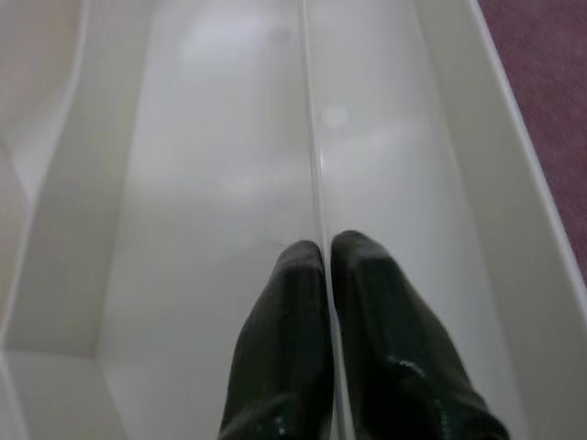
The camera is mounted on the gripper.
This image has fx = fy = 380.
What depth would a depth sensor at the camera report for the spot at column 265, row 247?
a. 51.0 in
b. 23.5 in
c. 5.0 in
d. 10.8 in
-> c
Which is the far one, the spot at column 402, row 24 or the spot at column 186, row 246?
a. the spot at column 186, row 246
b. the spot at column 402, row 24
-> b
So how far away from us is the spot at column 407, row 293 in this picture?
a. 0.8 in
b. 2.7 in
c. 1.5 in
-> b
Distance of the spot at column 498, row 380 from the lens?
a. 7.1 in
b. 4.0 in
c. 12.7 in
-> b
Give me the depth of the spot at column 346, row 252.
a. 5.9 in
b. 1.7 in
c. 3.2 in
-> c
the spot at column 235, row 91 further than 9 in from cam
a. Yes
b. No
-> b
